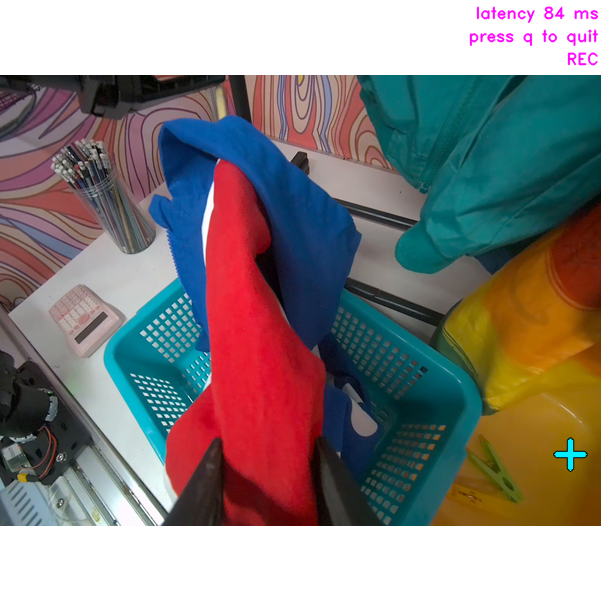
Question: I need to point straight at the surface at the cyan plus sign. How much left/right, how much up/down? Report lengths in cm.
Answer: right 34.6, down 18.7

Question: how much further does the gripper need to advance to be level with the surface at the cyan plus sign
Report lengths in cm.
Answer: 13.4

